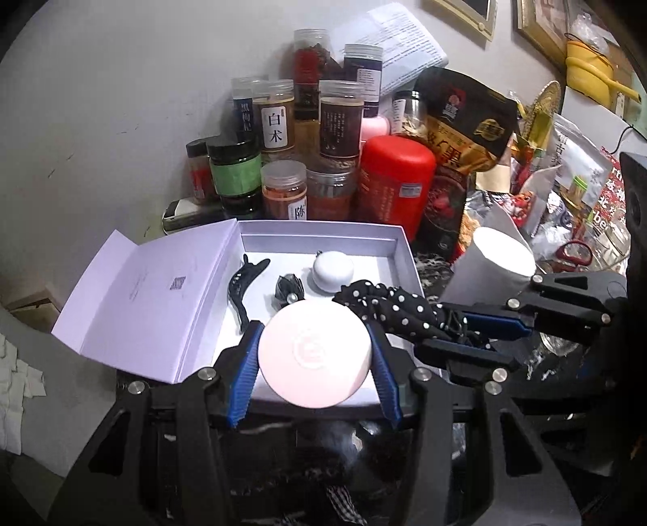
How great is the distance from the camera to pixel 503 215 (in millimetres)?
245

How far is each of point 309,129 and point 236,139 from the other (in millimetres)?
122

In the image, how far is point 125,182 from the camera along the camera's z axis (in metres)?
0.360

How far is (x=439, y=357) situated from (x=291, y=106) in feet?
1.091

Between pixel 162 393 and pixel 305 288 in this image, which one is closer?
pixel 162 393

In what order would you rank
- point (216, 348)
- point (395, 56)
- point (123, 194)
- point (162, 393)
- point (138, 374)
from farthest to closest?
point (123, 194) → point (395, 56) → point (216, 348) → point (138, 374) → point (162, 393)

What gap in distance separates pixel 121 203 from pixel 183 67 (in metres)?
0.289

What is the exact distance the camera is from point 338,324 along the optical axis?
0.106m

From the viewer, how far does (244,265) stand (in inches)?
12.27

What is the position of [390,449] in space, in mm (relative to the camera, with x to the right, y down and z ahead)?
(70, 178, 175)

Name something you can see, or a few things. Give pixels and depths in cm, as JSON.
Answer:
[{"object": "pink jar", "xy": [314, 354], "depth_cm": 9.8}, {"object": "hair clip", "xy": [243, 289], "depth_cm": 29.3}, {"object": "open box", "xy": [324, 239], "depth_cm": 33.6}, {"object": "canister", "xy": [394, 186], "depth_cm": 28.1}, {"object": "bow", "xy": [289, 287], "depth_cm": 26.4}, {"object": "paper roll", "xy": [493, 267], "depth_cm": 17.2}]

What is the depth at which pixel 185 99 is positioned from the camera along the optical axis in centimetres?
31.3

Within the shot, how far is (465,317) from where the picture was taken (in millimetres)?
110

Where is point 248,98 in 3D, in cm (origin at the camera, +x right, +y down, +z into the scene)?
(-9.8, -23.7, 30.2)

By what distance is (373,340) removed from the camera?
10.2 cm

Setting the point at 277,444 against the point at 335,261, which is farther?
the point at 335,261

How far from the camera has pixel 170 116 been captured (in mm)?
322

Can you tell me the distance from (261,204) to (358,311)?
0.877 feet
